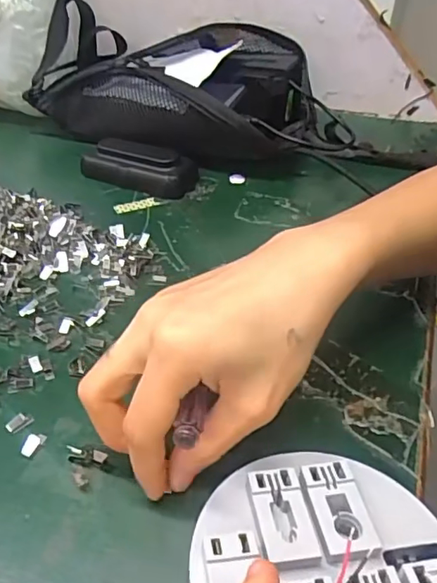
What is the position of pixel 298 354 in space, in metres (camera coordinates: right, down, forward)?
(0.033, 0.026, 0.229)

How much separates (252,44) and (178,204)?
0.614 feet

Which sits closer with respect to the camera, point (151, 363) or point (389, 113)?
point (151, 363)

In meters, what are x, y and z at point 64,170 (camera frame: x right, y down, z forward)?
(-0.155, -0.122, 0.518)

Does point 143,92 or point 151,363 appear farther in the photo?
point 143,92

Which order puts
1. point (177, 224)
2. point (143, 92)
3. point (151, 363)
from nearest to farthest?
point (151, 363) → point (177, 224) → point (143, 92)

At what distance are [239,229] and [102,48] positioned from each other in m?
0.31

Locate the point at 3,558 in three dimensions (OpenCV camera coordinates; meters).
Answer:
(-0.091, 0.113, 0.222)

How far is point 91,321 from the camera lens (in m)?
0.33

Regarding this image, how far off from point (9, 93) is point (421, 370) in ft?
1.59

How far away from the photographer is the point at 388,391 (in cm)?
30.1

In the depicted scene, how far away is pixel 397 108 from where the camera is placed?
0.57m

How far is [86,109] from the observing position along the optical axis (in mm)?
521

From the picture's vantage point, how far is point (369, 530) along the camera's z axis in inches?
8.69

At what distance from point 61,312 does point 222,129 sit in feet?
0.70

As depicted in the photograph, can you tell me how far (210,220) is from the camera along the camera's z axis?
428mm

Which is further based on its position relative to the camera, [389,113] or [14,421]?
[389,113]

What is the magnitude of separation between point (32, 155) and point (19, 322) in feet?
0.94

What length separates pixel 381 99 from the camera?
57.4cm

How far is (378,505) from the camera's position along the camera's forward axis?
234 millimetres

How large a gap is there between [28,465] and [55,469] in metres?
0.01

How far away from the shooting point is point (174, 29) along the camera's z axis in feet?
1.92

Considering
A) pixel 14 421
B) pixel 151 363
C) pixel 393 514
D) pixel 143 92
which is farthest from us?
pixel 143 92
